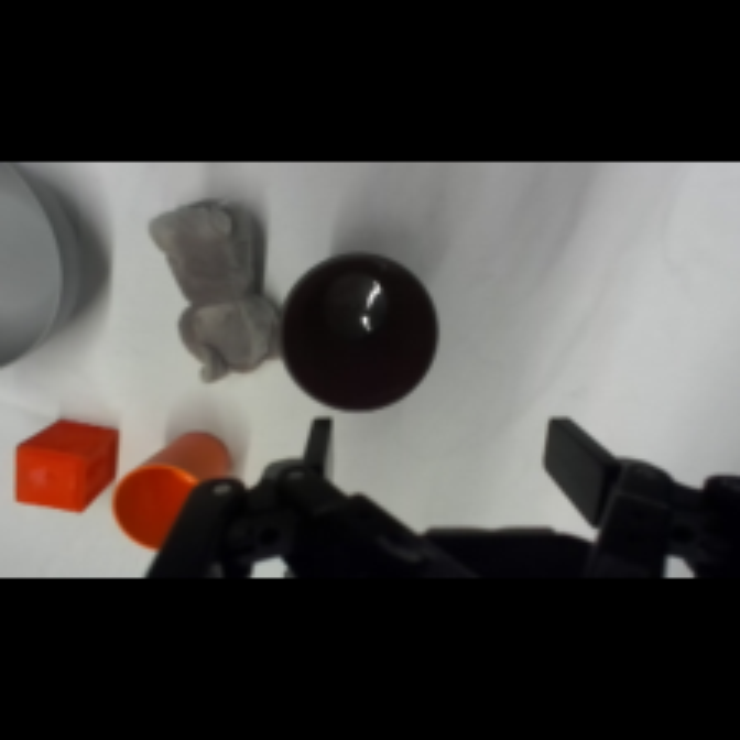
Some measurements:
**Question:** depth from camera for the grey bowl at column 34, row 265
Use a full sentence.
**Answer:** Seen from the camera, the grey bowl at column 34, row 265 lies at a depth of 33.3 centimeters.

**Question:** Depth reading at the brown cup at column 358, row 328? Use a full sentence.
**Answer:** In this image, the depth of the brown cup at column 358, row 328 is roughly 36.1 centimeters.

**Question:** How far away does the point at column 14, row 424 sit from the point where this was shot? Use a full sentence.
**Answer:** Seen from the camera, the point at column 14, row 424 lies at a depth of 37.3 centimeters.

**Question:** Checking: how far is the point at column 143, row 298 from my camera right now? Use a full sentence.
**Answer:** The point at column 143, row 298 has a depth from the camera of 34.6 centimeters.

